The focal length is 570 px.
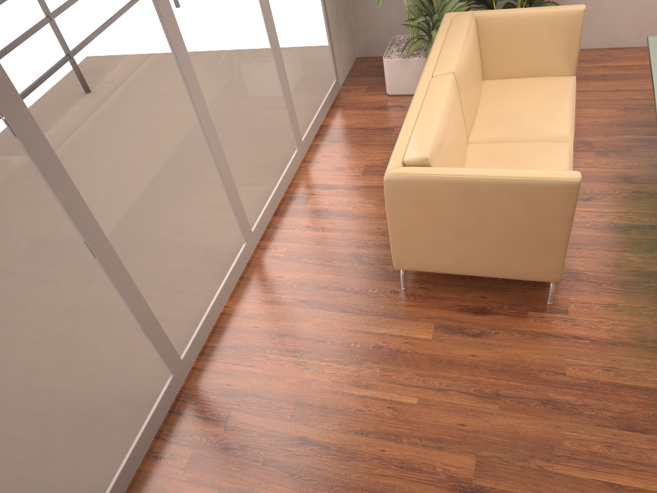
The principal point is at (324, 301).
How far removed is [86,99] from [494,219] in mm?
1832

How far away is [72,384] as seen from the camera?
2286mm

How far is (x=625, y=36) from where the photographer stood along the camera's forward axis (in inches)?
177

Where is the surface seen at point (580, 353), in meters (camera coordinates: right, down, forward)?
(1.24, 0.25, 2.75)

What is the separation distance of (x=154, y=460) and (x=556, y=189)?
2256 mm

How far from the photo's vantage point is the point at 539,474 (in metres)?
2.39

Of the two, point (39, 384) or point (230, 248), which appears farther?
point (230, 248)

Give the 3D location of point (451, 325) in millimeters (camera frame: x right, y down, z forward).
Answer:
(674, 125, 3005)

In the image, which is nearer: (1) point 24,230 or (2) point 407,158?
(1) point 24,230

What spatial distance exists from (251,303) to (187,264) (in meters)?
0.53

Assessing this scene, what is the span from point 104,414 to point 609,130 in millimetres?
3636

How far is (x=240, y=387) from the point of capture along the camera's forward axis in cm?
298

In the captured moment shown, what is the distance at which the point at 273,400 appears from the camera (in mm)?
2885

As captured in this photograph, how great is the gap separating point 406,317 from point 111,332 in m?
1.51

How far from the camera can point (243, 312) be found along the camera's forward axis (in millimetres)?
3340

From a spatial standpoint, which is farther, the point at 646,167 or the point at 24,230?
the point at 646,167

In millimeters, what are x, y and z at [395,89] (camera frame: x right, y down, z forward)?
(588, -1746, 4666)

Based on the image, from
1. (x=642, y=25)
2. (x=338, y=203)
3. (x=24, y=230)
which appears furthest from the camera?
(x=642, y=25)

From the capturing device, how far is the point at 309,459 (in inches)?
104

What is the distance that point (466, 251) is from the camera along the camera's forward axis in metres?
2.87

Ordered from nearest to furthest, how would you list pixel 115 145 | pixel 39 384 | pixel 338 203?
pixel 39 384, pixel 115 145, pixel 338 203

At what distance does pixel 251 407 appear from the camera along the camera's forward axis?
288 cm

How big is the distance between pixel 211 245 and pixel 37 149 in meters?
1.26
